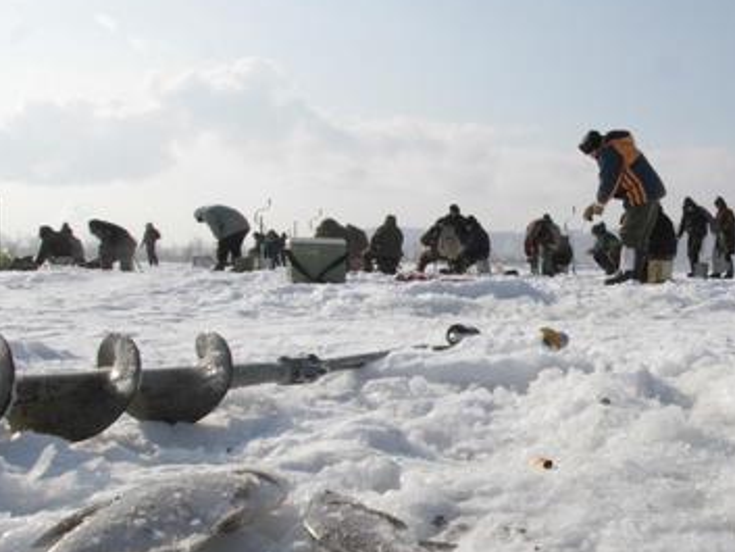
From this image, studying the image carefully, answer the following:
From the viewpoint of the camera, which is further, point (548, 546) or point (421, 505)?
point (421, 505)

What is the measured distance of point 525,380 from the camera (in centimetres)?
348

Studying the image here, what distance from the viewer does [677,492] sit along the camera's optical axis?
182cm

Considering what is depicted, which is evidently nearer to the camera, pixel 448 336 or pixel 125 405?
pixel 125 405

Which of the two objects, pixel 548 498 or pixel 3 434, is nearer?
pixel 548 498

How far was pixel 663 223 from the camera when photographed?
33.4 feet

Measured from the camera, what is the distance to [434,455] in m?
2.51

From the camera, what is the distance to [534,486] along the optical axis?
1.98m

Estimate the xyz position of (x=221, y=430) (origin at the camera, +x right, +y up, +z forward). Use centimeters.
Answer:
(-50, -55, 286)

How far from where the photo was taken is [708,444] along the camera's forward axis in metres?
2.25

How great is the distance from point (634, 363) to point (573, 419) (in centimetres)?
97

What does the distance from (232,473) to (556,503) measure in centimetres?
78

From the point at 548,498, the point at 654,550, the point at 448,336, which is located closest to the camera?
the point at 654,550

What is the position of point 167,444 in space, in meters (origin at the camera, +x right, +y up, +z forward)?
(-0.65, -0.56, 2.69)

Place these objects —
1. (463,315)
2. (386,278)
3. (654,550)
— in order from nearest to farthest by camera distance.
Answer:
1. (654,550)
2. (463,315)
3. (386,278)

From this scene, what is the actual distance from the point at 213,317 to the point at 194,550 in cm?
558

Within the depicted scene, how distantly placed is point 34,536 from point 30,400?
1.04 metres

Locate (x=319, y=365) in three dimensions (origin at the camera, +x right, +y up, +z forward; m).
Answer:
(-0.21, -0.41, 3.66)

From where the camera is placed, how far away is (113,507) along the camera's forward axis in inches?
65.9

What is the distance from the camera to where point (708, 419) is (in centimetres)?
253

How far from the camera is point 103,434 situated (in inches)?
109

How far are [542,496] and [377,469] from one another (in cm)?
50

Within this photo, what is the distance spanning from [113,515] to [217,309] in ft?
20.3
